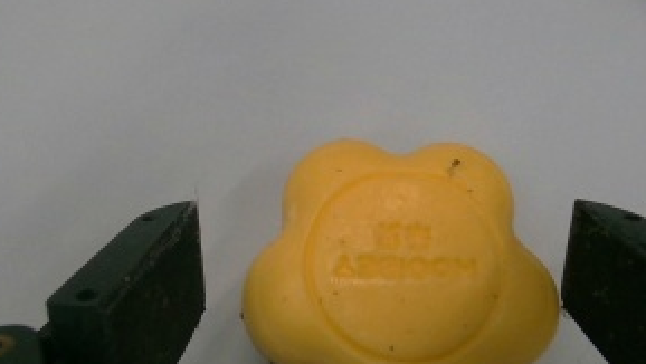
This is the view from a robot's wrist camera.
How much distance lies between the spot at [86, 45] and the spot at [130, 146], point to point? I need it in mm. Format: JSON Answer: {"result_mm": 42}
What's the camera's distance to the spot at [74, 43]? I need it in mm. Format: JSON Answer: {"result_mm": 160}
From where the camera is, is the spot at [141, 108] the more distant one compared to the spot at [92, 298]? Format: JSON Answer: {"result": true}
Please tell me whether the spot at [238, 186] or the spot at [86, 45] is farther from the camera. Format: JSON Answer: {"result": "spot at [86, 45]"}
